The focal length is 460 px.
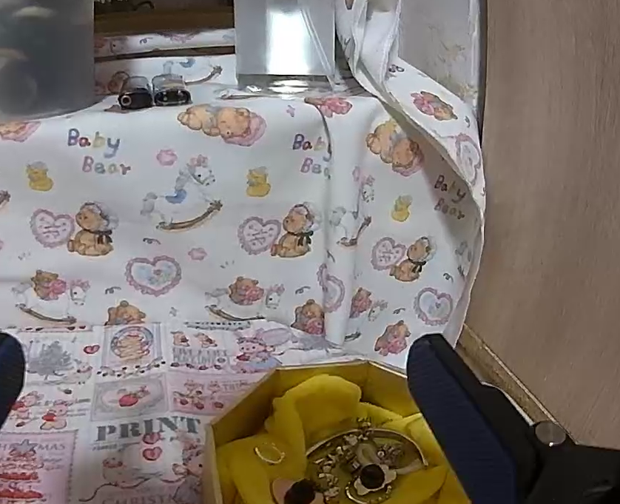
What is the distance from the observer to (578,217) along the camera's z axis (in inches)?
8.62

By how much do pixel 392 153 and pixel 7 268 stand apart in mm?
257

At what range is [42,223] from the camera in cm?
24.0

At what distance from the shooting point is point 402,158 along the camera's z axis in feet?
0.942

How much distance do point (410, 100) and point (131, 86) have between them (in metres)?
0.188

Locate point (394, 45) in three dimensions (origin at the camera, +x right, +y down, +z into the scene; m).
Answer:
(0.059, -0.130, 0.268)

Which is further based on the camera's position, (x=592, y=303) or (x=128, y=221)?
(x=128, y=221)

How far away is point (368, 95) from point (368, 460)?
0.697 feet

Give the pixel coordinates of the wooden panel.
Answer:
(613, 76)

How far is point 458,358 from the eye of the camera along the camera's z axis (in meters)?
0.101

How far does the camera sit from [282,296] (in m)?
0.311

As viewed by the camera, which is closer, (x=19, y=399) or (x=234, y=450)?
(x=234, y=450)

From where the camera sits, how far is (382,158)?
28.2cm

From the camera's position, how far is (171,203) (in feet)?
0.821

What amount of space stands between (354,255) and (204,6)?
263 millimetres

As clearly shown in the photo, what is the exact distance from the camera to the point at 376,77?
0.268m

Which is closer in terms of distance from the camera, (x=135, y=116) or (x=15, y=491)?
(x=15, y=491)

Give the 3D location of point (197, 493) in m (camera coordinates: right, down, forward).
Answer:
(-0.043, 0.106, 0.173)
